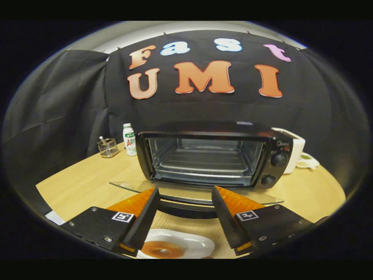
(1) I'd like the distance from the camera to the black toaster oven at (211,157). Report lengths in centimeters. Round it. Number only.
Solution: 40
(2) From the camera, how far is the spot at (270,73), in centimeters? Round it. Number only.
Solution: 49
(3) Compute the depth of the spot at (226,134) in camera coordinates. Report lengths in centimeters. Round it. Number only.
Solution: 25
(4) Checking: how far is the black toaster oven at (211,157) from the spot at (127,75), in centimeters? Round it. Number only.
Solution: 84
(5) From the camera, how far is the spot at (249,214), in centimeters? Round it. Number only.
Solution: 7
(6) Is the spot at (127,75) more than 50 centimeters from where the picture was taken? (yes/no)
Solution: Yes.
